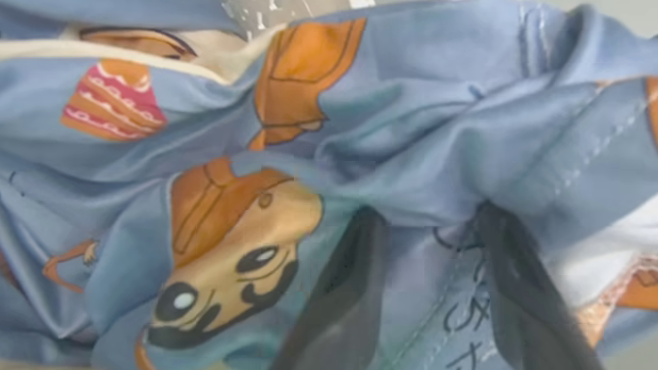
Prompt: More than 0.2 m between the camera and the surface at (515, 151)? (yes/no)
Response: no

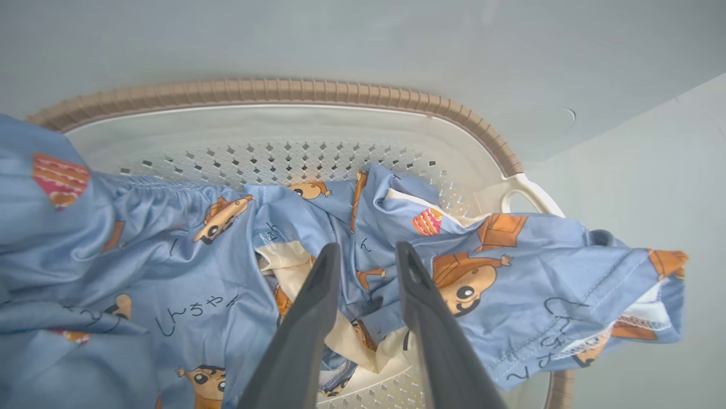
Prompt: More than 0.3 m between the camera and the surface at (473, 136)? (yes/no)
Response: no

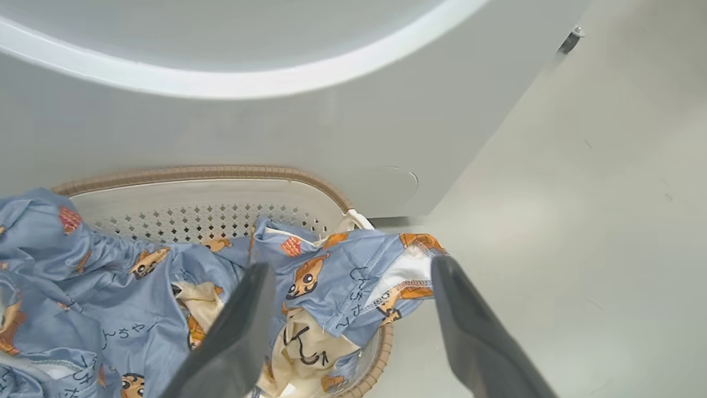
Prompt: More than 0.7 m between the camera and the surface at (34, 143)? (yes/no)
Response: no

